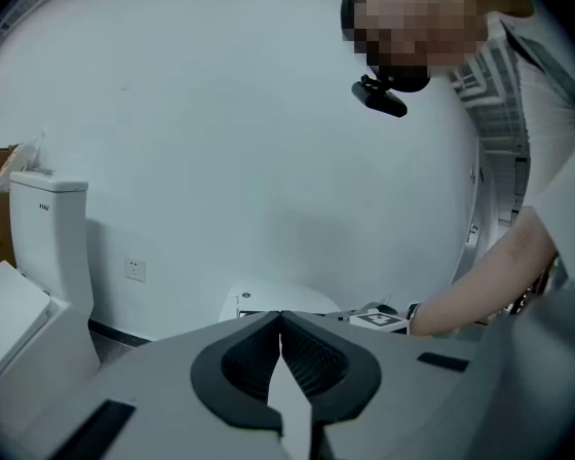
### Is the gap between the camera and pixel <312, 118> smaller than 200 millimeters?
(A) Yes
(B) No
(B)

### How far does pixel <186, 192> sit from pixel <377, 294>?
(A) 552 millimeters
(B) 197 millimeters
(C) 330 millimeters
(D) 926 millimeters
(D)

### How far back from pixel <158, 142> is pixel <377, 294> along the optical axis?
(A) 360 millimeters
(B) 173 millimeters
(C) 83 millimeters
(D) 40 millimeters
(A)

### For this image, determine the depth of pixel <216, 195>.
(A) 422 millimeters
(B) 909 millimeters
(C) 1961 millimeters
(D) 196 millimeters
(A)

